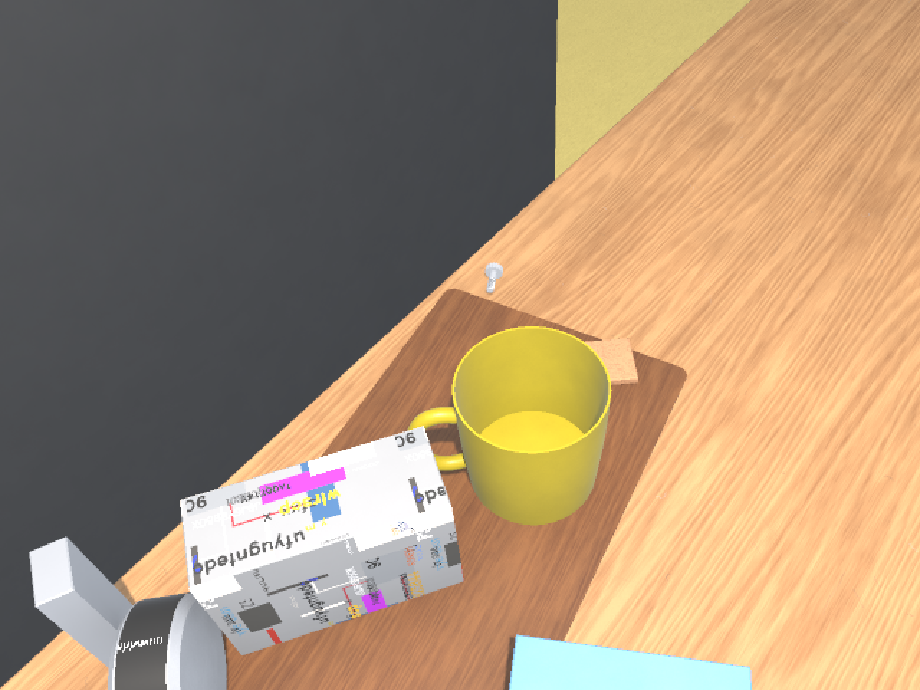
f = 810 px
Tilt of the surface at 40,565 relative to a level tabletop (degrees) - 0 deg
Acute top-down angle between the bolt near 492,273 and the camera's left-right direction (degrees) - 79 deg
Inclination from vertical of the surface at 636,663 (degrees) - 90 deg
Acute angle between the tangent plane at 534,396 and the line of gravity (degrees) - 4 deg
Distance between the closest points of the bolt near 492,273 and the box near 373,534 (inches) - 7.6 inches
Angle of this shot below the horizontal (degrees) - 50 deg
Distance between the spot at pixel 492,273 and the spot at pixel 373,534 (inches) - 11.4 inches
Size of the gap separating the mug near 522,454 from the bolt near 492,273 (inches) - 4.7 inches
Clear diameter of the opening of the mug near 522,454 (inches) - 3.6 inches
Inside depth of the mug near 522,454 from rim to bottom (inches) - 3.3 inches
